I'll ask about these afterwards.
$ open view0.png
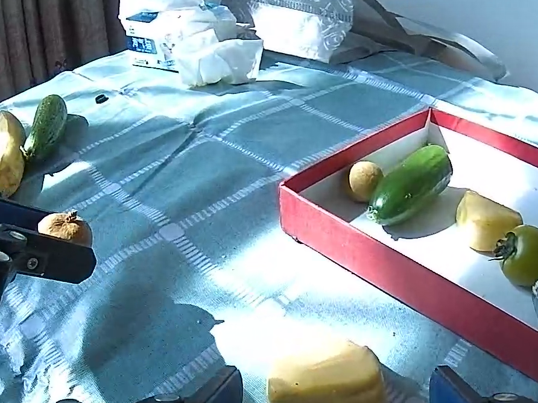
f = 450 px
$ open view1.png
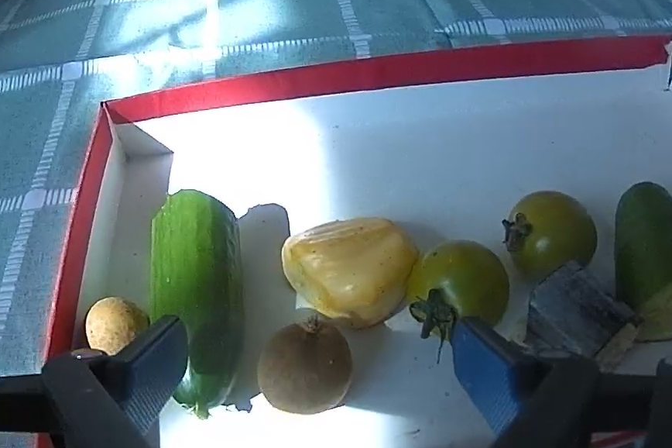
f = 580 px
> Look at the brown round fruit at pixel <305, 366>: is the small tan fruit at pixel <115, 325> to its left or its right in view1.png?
left
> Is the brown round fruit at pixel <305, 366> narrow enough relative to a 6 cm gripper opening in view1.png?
yes
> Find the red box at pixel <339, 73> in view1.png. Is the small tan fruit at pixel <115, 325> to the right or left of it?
left
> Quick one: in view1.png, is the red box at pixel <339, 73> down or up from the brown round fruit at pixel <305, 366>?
up
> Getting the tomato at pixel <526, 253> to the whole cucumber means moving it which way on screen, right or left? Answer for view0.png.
left
